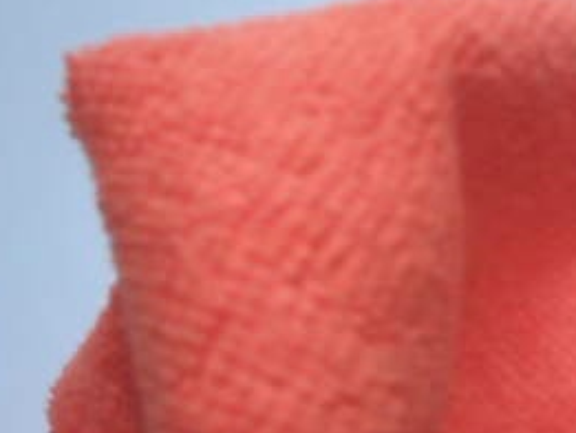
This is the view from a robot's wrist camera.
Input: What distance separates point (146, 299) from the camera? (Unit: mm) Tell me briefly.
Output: In camera coordinates, point (146, 299) has a depth of 80 mm.
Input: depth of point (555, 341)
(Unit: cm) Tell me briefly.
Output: In camera coordinates, point (555, 341) has a depth of 11.0 cm.
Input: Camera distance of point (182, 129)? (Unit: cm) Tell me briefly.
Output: Measured from the camera, point (182, 129) is 8.1 cm away.
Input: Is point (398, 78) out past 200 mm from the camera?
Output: no
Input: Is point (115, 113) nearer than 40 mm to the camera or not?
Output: no
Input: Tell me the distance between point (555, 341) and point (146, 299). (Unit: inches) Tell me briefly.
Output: Measured point to point, point (555, 341) and point (146, 299) are 2.0 in apart.
